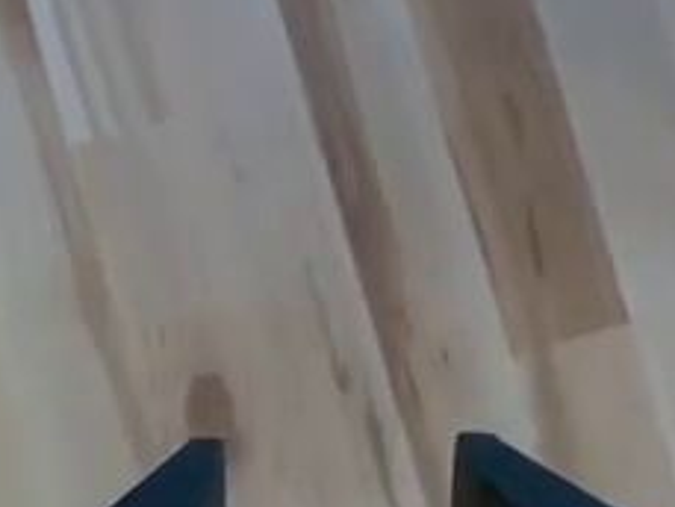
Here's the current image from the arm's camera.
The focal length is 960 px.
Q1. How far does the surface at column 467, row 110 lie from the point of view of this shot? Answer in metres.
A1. 0.353 m.

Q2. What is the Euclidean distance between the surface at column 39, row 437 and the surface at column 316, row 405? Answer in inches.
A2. 4.0 in.

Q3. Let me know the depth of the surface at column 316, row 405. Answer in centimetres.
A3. 34.2 cm.

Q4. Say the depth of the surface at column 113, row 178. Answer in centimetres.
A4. 34.5 cm.

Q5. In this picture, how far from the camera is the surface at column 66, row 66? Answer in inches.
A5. 13.7 in.

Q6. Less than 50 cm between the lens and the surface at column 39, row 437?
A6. Yes.

